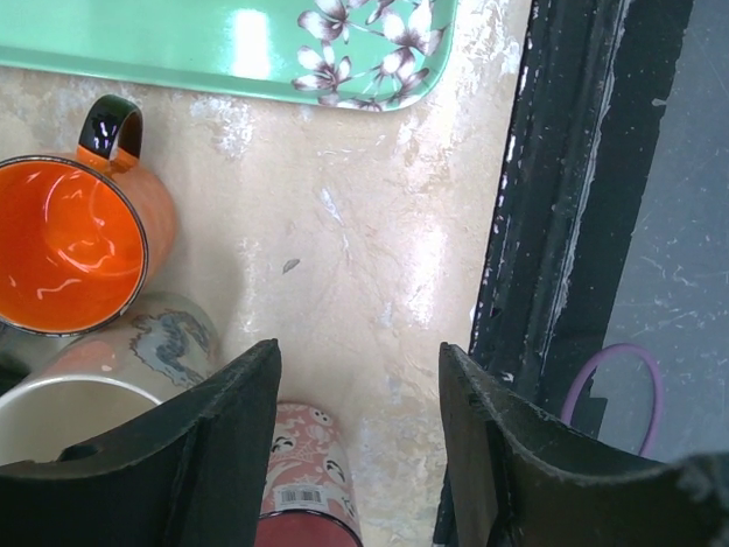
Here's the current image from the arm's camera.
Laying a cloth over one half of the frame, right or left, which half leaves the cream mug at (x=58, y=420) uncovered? Right
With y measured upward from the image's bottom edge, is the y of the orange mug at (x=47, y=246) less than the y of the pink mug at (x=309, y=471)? No
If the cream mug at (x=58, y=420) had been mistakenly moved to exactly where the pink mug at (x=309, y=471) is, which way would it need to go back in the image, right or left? Left
